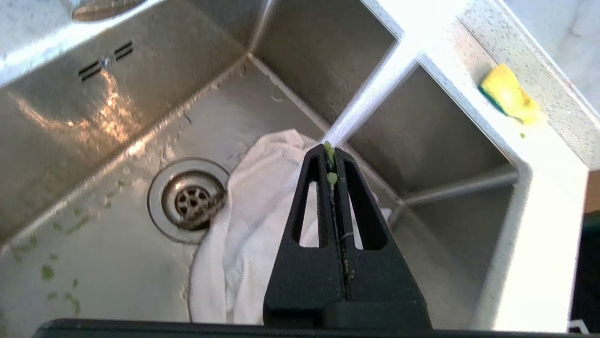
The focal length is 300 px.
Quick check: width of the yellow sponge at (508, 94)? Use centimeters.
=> 4.2 cm.
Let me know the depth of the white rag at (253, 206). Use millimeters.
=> 455 mm.
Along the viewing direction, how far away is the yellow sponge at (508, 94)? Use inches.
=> 15.5 in.
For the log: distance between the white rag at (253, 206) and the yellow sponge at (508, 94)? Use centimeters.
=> 38.0 cm.
